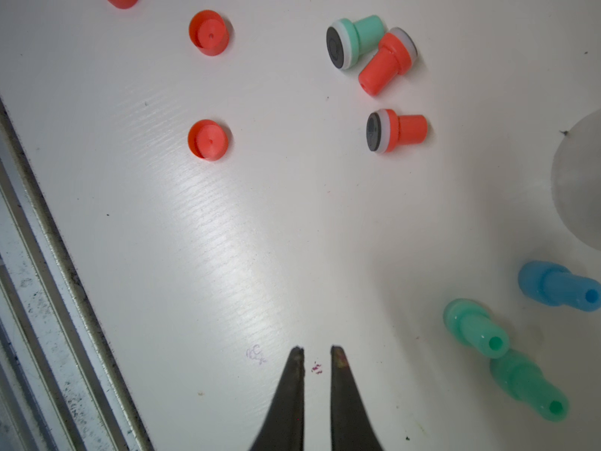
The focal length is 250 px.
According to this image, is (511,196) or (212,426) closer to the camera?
(511,196)

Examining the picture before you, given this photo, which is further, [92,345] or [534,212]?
[92,345]

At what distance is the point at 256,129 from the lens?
192 mm

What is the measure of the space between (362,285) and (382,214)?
51 millimetres

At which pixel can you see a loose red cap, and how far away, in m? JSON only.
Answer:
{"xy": [208, 138], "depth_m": 0.194}

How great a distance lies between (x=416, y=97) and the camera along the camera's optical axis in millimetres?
182

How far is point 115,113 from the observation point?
200mm

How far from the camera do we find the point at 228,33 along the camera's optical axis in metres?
0.190

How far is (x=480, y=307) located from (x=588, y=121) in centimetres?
15.1

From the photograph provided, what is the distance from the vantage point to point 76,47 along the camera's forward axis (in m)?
0.202

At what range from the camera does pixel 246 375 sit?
0.196m

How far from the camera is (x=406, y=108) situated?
7.19 inches

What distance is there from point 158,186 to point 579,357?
0.338 metres

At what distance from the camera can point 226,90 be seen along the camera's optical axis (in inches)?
7.60

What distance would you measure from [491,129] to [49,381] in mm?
377

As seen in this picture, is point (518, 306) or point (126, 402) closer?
point (518, 306)

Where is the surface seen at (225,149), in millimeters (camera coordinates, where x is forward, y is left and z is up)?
(193, 56, 53)

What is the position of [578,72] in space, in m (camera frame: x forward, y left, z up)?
(0.172, -0.208, 0.107)
